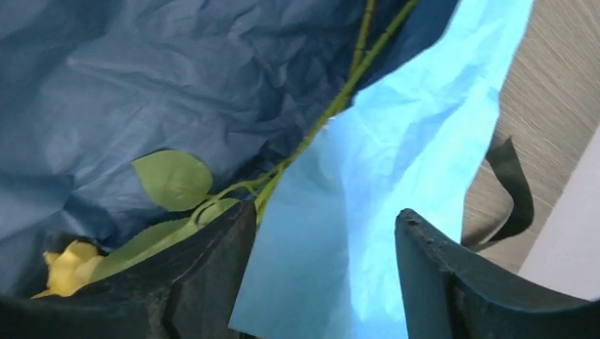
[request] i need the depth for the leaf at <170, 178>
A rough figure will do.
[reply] 0.24m
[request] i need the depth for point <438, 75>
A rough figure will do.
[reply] 0.18m
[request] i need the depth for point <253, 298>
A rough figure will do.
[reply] 0.13m
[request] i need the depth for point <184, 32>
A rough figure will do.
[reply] 0.21m
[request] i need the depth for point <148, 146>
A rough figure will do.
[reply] 0.22m
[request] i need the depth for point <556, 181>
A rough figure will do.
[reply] 0.46m
